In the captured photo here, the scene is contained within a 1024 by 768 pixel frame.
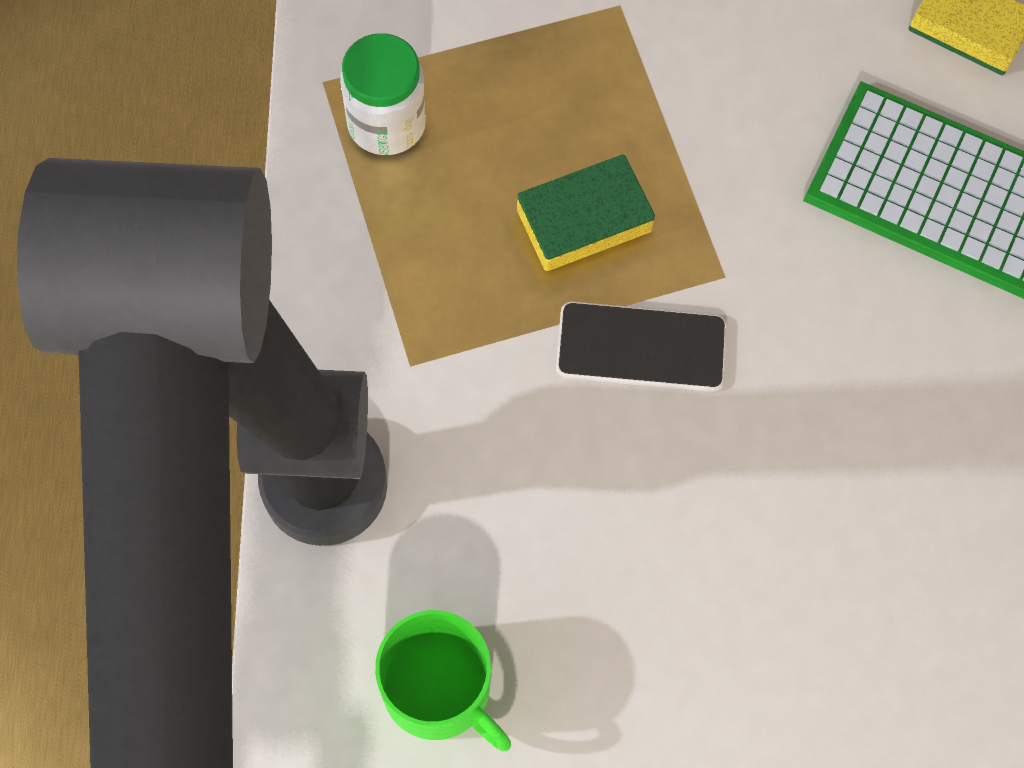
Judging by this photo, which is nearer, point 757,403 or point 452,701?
point 452,701

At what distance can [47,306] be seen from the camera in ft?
1.983

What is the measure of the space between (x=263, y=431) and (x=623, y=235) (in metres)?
0.505

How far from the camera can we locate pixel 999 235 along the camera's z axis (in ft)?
4.507

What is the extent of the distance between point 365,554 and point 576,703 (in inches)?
8.19

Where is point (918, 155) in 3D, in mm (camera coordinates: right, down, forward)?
(361, -203, 1399)

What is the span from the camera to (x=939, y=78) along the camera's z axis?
1446mm

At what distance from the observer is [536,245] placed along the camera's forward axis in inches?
53.69

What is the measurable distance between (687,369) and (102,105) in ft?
4.047

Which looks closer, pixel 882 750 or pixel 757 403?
pixel 882 750

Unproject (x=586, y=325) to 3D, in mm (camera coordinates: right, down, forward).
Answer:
(64, -50, 1346)

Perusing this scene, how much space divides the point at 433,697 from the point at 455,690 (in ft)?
0.059

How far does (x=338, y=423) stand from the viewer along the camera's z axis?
3.614 ft

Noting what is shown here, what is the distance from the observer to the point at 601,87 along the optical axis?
1435 mm

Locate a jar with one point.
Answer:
(383, 94)

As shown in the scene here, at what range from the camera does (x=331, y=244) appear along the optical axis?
4.517 feet

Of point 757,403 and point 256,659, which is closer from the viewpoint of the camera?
point 256,659

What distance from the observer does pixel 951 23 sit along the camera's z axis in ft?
4.710

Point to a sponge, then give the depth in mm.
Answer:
(585,212), 1358 mm
